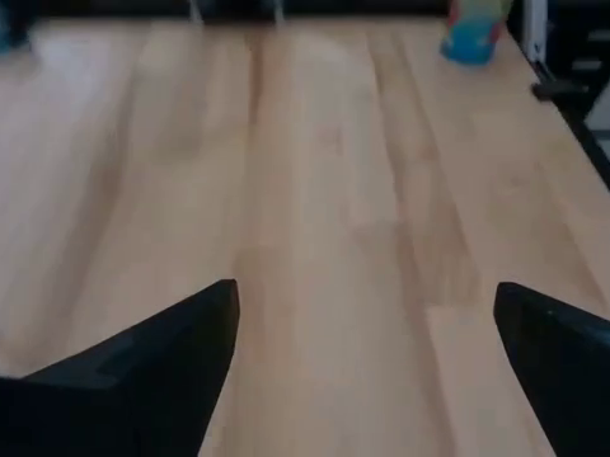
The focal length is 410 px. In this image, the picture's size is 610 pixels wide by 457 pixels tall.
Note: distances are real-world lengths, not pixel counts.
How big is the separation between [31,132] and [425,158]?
390mm

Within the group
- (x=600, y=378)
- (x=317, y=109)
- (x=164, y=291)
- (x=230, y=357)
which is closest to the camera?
(x=600, y=378)

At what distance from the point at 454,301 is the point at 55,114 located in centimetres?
43.2

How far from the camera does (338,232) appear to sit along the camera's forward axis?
34.4 centimetres

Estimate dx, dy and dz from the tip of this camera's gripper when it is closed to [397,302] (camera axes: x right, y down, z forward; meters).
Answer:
(0.051, 0.036, 0.196)

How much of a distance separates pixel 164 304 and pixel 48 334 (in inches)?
3.08

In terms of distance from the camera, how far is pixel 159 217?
358 millimetres

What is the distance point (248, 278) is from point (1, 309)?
17.6 centimetres

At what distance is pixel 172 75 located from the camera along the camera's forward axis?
48.4 cm

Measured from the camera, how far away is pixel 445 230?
1.126ft

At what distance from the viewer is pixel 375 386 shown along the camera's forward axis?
269 mm

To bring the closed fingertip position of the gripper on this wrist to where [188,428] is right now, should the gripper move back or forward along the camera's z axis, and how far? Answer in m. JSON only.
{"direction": "back", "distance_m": 0.029}

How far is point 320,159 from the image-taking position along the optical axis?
1.297ft

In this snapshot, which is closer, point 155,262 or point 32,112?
point 155,262

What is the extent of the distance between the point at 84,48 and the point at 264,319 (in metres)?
0.431

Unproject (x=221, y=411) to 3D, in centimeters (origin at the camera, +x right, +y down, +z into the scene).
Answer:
(-5.2, 11.6, 26.3)

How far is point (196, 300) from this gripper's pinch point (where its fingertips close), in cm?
4.6

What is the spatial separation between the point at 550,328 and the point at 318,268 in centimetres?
24.7

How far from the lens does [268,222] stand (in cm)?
35.2

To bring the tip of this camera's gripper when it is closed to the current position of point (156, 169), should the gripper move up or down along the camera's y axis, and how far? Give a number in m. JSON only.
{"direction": "up", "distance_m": 0.075}

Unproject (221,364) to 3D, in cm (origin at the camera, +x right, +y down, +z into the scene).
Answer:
(-1.9, 3.1, 9.5)

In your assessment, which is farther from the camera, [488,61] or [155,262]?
[488,61]

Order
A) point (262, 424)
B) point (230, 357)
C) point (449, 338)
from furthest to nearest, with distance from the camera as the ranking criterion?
point (449, 338), point (262, 424), point (230, 357)

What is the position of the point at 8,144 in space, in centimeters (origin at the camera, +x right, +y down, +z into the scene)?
(-28.5, -8.1, 41.8)

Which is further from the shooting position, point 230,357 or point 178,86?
point 178,86

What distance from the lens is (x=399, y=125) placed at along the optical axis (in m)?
0.422

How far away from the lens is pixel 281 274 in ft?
1.055
